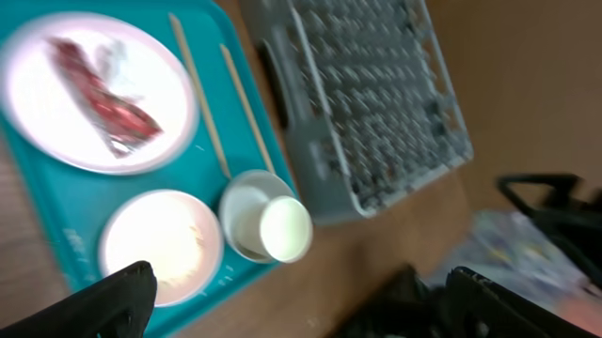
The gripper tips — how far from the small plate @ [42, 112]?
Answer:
13.8 inches
